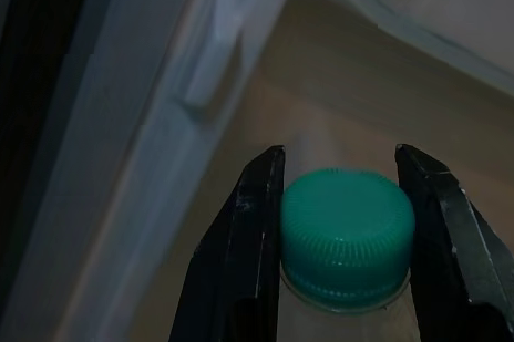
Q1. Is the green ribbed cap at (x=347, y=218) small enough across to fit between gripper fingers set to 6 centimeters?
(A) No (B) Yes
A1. (B) Yes

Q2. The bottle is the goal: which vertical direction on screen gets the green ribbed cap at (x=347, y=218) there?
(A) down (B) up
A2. (A) down

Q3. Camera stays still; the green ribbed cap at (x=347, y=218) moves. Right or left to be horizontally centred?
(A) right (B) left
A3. (B) left

